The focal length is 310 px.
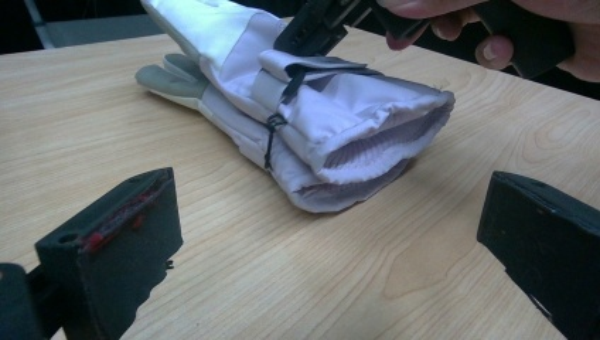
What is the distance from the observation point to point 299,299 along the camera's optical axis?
0.14m

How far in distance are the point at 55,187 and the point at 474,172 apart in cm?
27.6

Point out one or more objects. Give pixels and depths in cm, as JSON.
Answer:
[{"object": "glove", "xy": [354, 128], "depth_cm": 15.5}]

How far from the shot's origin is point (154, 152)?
218 millimetres

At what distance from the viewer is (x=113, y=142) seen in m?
0.23

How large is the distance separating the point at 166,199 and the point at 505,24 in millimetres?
169

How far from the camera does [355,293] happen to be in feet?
0.46

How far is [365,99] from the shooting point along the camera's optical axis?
0.17 meters

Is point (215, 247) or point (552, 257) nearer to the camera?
point (552, 257)

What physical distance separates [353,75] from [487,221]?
0.394 ft

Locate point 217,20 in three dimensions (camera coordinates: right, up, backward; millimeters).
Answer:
(-56, 102, -210)

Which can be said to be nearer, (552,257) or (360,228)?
(552,257)

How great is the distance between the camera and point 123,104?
0.28 meters

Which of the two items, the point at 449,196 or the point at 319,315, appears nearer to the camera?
the point at 319,315

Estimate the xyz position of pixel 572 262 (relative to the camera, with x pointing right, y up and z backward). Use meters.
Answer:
(0.057, -0.020, -0.064)

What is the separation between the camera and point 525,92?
336 millimetres

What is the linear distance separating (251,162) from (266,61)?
69 millimetres

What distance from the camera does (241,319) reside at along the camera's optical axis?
0.13 meters
